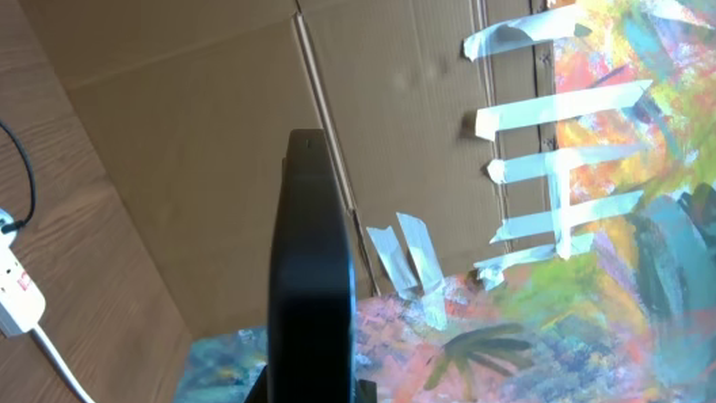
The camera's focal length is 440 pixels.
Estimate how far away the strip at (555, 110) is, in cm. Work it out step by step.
True span: about 33.4 cm
Edge pixels: (475, 127), (641, 94)
Span in pixels = sqrt((641 - 475)^2 + (127 - 94)^2) = 169 px
Distance = focal length * true span / span in pixels = 440 * 33.4 / 169 = 87.0 cm
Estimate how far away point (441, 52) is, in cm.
80.2
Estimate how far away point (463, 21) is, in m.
0.781
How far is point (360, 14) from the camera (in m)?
0.771
